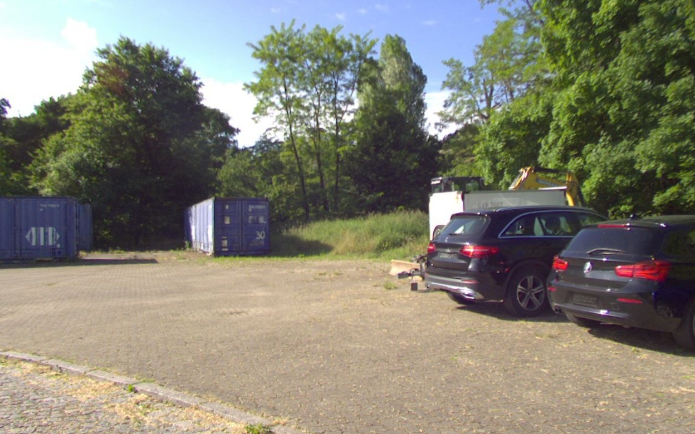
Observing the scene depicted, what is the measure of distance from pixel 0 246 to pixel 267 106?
2207cm

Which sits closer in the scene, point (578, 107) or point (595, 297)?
point (595, 297)

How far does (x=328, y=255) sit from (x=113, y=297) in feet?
37.6

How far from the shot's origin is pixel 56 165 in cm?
3416

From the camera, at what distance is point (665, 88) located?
19.6 m

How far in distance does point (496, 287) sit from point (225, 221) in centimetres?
1782

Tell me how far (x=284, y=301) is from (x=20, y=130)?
221 ft

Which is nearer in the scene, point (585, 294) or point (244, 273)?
point (585, 294)

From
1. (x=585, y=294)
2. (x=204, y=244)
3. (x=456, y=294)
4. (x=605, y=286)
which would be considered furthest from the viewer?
(x=204, y=244)

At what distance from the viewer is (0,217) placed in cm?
2105

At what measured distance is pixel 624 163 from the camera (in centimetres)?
2022

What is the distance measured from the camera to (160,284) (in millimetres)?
13547

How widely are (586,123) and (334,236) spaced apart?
468 inches

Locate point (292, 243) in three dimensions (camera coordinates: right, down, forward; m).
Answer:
(-2.61, 1.19, 25.72)

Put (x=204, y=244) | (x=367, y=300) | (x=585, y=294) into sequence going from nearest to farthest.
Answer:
1. (x=585, y=294)
2. (x=367, y=300)
3. (x=204, y=244)

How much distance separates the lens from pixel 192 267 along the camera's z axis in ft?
60.4

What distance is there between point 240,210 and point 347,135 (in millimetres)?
14293

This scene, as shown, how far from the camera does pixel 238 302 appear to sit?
1046cm

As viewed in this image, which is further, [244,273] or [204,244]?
[204,244]

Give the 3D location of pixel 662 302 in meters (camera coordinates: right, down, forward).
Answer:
(3.16, 0.84, 5.70)

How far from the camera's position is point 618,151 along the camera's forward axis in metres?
19.5

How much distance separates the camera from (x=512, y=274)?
26.2 feet

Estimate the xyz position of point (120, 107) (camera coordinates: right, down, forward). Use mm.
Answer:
(-14289, -6685, 34376)
